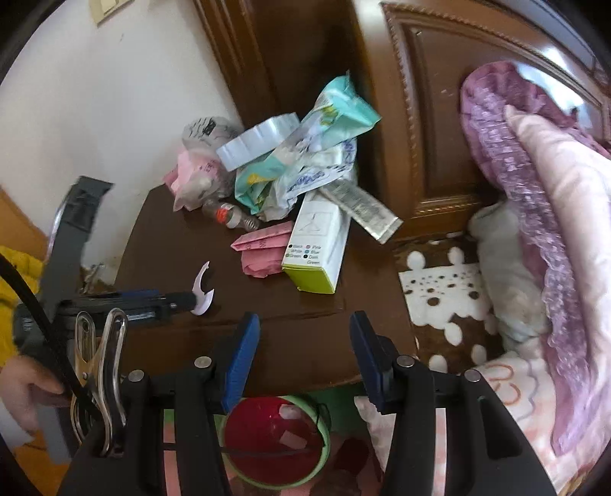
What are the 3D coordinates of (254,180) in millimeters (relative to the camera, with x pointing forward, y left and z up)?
(230, 52, 79)

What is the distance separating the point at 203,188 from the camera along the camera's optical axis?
31.5 cm

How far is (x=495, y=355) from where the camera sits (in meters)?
0.215

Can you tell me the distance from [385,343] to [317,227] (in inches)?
6.10

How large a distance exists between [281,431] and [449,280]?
649 millimetres

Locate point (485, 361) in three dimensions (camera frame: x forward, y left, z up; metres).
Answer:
(0.217, -0.235, -0.135)

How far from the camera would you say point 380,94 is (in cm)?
19.9

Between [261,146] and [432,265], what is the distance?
27.2 centimetres

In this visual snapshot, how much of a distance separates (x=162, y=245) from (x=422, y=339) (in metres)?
0.397

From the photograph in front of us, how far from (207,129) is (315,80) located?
0.603 feet

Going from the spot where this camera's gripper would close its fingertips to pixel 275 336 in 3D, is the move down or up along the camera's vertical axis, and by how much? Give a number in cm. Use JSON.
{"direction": "down", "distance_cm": 4.8}

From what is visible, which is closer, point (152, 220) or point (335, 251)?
point (335, 251)

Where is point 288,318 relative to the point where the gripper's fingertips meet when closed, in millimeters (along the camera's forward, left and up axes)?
(117, 18, -29)

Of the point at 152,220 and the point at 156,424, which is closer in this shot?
the point at 156,424

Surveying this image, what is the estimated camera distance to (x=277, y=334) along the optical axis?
9.48 inches

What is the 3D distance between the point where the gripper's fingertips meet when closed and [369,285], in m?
0.134

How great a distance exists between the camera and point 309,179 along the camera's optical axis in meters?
0.221

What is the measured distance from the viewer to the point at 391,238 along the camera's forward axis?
0.993ft

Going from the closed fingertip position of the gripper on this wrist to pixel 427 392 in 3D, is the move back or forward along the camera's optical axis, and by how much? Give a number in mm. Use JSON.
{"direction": "back", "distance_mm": 72}

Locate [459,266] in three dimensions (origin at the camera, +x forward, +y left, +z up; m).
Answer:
(0.292, -0.227, -0.014)

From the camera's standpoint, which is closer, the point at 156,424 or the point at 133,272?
the point at 156,424

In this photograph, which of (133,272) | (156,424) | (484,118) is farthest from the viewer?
(133,272)

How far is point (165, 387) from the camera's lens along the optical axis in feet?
0.206

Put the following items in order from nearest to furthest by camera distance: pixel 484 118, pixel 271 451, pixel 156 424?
pixel 156 424 < pixel 484 118 < pixel 271 451

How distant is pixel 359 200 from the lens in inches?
9.41

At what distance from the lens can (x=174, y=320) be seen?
265 mm

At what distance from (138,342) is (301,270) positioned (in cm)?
26.3
